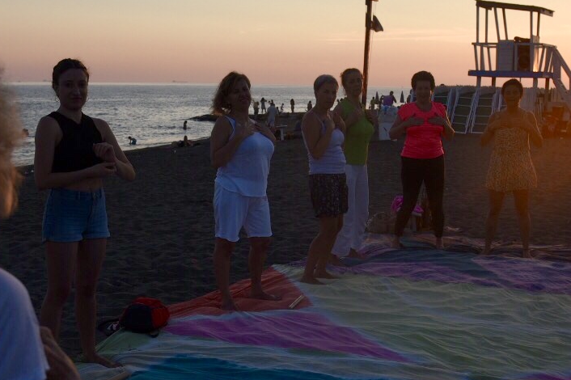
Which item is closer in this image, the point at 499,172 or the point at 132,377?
the point at 132,377

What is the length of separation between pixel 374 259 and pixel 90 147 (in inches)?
165

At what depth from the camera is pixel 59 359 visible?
52.5 inches

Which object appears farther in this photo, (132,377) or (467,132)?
(467,132)

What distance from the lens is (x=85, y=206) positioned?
16.0 ft

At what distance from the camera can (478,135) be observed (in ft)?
101

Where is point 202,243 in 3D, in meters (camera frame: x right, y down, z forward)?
(-1.02, 0.67, 9.94)

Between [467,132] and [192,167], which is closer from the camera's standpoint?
[192,167]

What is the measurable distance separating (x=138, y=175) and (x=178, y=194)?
175 inches

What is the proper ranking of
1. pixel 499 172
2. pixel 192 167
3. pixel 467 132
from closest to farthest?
pixel 499 172
pixel 192 167
pixel 467 132

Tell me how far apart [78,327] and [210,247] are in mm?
4089

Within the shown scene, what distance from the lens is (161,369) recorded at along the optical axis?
5.03 meters

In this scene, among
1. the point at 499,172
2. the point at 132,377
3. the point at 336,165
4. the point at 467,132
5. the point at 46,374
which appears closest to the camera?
the point at 46,374

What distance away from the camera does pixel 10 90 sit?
1.27 metres

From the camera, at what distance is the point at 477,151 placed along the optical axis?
23.7 metres

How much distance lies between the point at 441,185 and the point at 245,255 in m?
2.29

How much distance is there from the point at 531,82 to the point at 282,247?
25.3 meters

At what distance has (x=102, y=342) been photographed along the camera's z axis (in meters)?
5.67

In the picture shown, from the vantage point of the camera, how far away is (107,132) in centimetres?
510

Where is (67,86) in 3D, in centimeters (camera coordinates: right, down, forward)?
(-129, -61, 488)

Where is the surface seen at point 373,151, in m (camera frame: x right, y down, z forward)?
(2.67, -1.14, 25.03)

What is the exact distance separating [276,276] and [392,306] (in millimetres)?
1286

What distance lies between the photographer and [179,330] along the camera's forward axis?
5.79 metres
